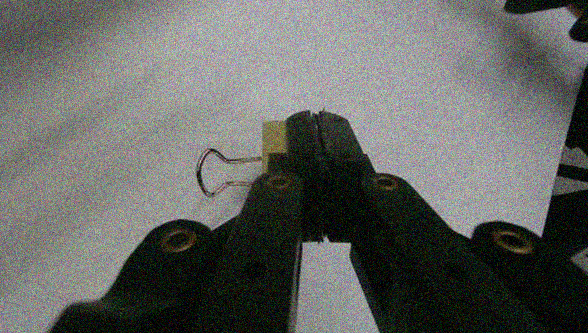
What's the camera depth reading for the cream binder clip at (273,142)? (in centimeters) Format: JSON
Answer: {"answer_cm": 12.0}
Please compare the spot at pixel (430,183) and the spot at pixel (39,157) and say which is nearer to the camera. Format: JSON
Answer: {"answer": "spot at pixel (39,157)"}
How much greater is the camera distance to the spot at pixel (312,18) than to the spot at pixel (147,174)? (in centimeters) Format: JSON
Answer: {"answer_cm": 7.2}
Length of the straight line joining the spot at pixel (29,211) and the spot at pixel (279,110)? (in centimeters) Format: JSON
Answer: {"answer_cm": 12.1}
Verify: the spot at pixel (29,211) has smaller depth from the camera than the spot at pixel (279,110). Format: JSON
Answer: {"answer": true}
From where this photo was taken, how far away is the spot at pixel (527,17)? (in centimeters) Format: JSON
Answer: {"answer_cm": 35.0}
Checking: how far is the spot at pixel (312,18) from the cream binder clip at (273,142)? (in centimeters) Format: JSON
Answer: {"answer_cm": 13.0}
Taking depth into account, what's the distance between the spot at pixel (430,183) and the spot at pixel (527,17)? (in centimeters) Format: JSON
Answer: {"answer_cm": 29.8}
